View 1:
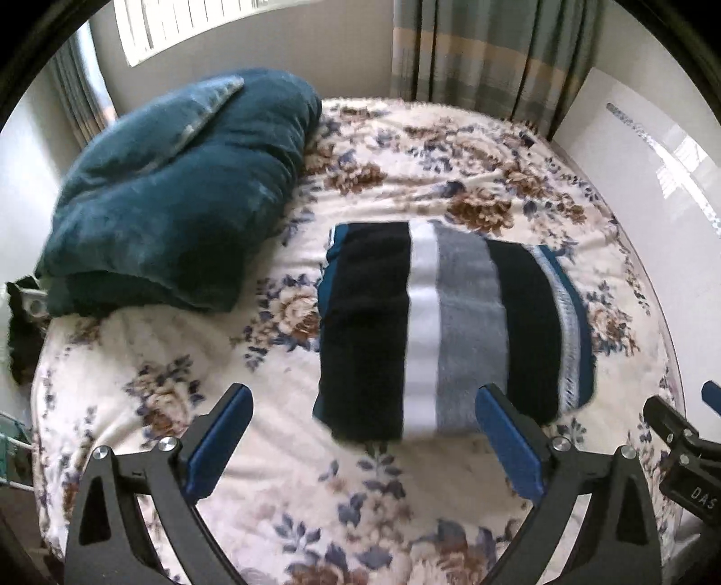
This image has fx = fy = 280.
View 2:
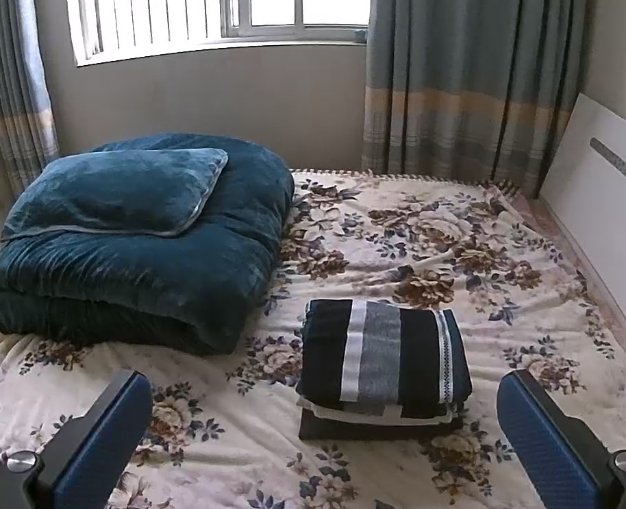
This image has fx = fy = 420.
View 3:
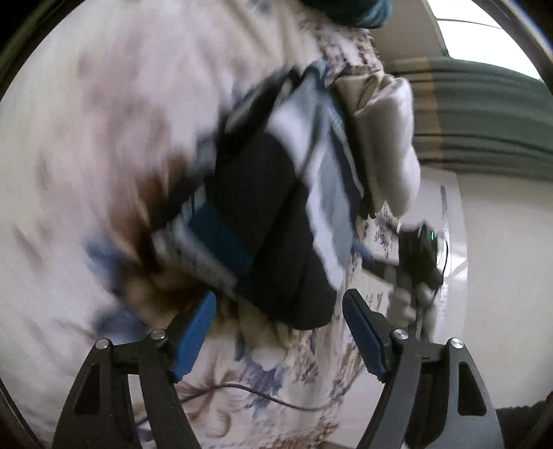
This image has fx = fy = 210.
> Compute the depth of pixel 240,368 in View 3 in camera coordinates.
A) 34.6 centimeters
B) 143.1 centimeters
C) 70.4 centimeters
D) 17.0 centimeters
D)
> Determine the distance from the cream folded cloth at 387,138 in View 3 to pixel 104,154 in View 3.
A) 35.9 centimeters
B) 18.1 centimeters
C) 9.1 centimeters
A)
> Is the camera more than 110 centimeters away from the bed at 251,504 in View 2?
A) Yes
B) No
B)
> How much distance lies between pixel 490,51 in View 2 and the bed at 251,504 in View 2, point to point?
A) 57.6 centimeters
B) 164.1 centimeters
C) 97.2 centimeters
B)
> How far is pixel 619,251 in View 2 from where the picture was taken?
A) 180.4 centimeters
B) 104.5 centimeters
B)
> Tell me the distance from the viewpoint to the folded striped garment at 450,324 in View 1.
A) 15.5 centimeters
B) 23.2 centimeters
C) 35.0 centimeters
B)
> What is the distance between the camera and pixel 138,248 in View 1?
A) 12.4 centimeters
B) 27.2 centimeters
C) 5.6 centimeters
B)
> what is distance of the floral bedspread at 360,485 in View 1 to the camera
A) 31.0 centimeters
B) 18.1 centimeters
A)
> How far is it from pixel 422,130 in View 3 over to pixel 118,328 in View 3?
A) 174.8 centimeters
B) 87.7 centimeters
A)
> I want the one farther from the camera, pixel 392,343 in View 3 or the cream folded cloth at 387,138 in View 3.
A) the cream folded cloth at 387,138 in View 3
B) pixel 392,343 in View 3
A)
